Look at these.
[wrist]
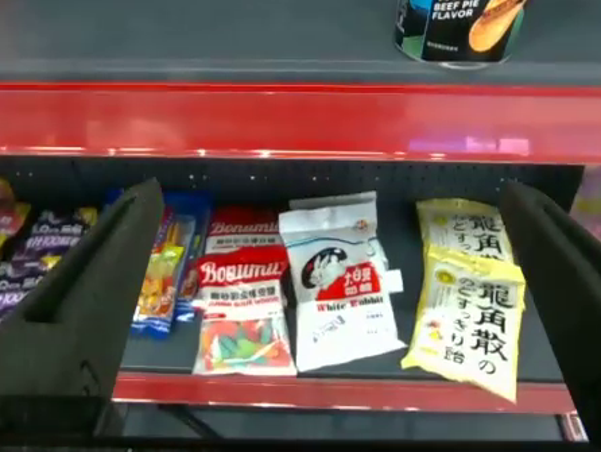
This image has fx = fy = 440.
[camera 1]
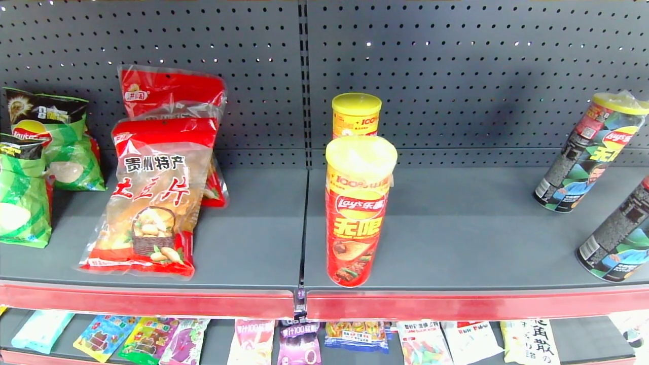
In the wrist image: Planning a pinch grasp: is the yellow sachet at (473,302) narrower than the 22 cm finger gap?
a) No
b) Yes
b
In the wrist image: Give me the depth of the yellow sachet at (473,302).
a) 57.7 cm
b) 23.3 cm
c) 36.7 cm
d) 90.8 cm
a
